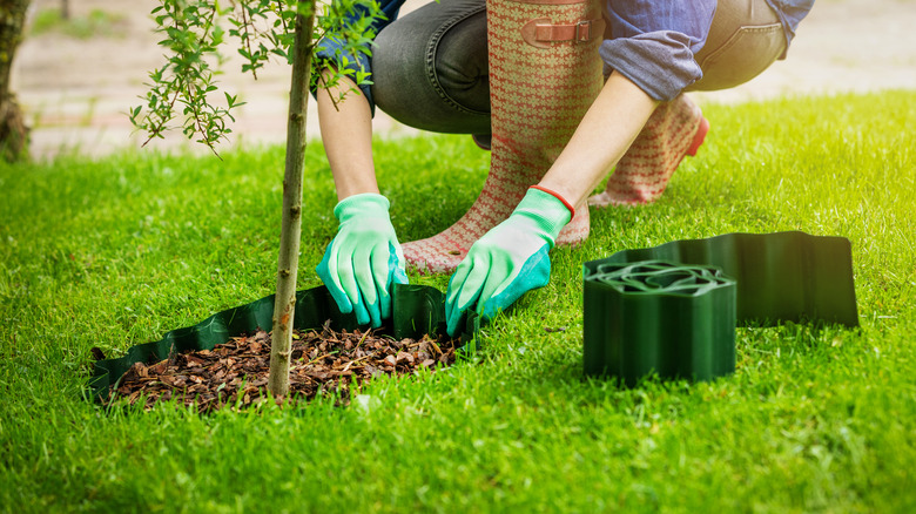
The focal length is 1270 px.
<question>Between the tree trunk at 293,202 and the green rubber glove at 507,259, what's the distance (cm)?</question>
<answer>30.9 centimetres</answer>
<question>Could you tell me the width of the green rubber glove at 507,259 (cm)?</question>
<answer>9.6 centimetres</answer>
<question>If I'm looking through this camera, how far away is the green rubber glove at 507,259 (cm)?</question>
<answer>155.8 centimetres</answer>
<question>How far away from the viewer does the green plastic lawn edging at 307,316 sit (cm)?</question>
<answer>163.7 centimetres</answer>
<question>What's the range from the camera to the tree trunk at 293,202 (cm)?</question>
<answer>137.3 centimetres</answer>
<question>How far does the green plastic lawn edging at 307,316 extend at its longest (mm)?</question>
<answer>483 millimetres</answer>
